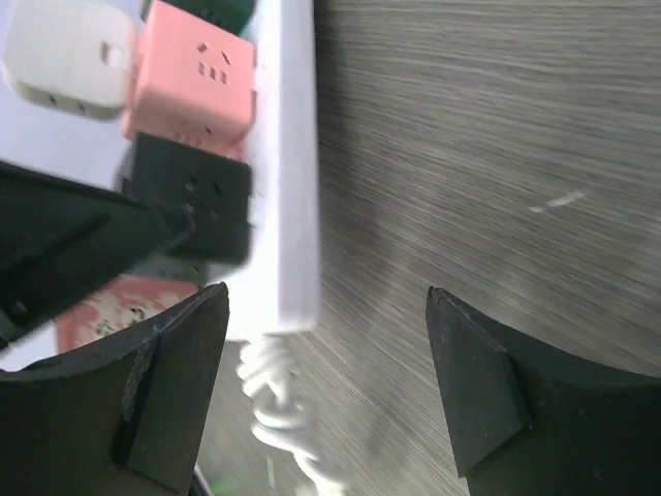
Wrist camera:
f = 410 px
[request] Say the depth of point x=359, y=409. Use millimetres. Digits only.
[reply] 256
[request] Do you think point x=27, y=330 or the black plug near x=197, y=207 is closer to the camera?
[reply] point x=27, y=330
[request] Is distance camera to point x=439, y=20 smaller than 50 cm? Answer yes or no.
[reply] Yes.
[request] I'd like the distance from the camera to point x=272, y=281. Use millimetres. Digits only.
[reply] 192
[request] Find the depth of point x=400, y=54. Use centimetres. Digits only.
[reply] 23.4
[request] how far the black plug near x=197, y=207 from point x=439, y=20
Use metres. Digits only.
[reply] 0.161
